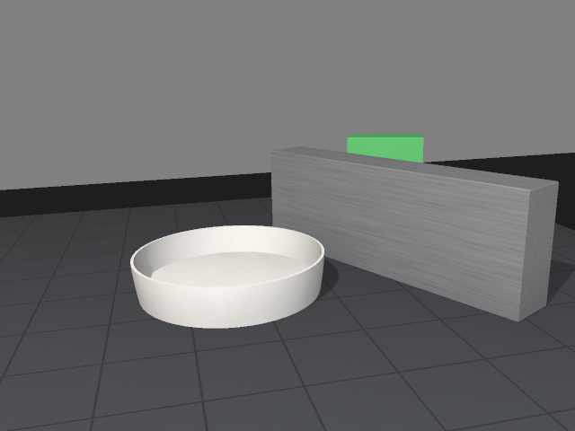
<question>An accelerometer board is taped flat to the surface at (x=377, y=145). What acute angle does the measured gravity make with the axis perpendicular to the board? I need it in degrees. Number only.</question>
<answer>90</answer>
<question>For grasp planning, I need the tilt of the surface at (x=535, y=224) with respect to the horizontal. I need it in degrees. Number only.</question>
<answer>90</answer>
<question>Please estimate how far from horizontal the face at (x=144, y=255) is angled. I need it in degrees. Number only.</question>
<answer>85</answer>
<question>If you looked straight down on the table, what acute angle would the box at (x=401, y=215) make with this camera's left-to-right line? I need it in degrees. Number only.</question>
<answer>50</answer>
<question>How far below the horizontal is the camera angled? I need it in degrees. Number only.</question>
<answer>15</answer>
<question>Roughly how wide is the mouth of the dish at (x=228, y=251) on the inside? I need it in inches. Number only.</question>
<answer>5</answer>
